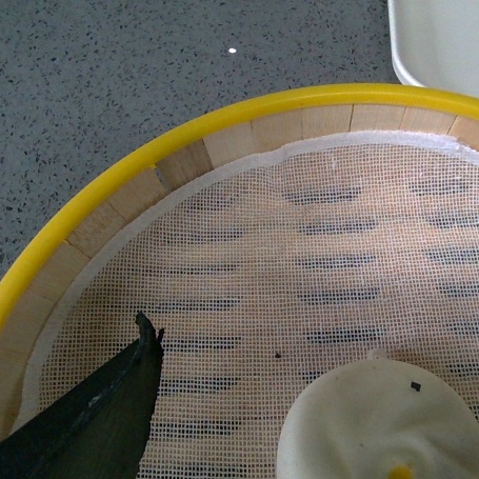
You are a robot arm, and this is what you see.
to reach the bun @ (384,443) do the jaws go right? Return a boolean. True
